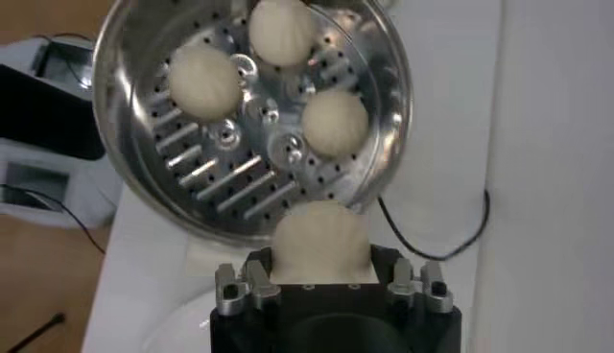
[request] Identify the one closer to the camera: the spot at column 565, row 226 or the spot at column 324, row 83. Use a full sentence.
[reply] Of the spot at column 565, row 226 and the spot at column 324, row 83, the shallower in depth is the spot at column 324, row 83.
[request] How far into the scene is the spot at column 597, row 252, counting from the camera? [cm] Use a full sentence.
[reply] The spot at column 597, row 252 appears at a camera distance of 52.2 centimetres.
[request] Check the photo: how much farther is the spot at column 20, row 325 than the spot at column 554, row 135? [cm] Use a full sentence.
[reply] With the spot at column 554, row 135 set to zero depth, the spot at column 20, row 325 sits at 53.7 centimetres.
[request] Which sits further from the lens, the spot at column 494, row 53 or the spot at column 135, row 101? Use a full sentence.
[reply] In this photo, of the spot at column 135, row 101 and the spot at column 494, row 53, the more distant one is the spot at column 494, row 53.
